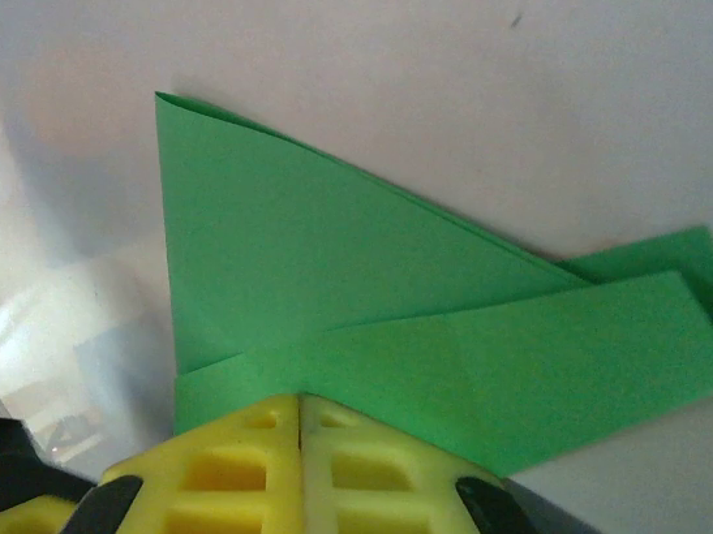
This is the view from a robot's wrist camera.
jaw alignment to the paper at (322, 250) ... 3 mm right, 36 mm up
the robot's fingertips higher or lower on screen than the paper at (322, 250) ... lower
